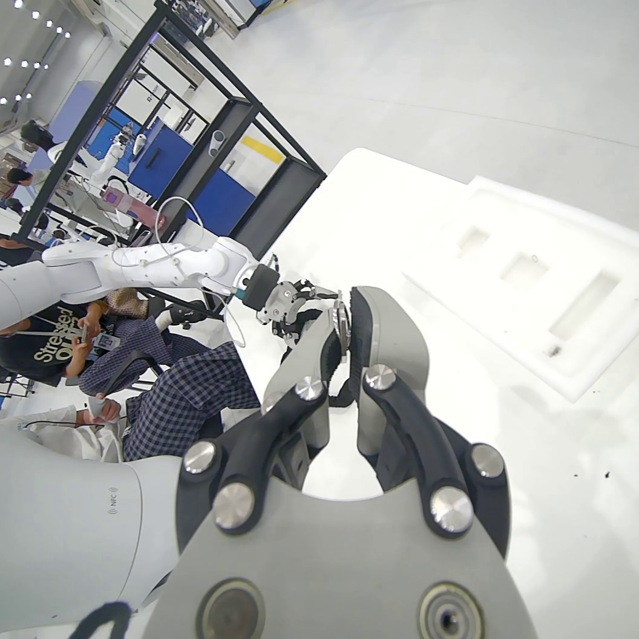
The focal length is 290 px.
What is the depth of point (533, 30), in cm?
136.9
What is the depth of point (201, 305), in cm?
126.1
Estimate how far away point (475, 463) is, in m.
0.068
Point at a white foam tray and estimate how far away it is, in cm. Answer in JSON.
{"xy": [558, 285], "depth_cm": 35.9}
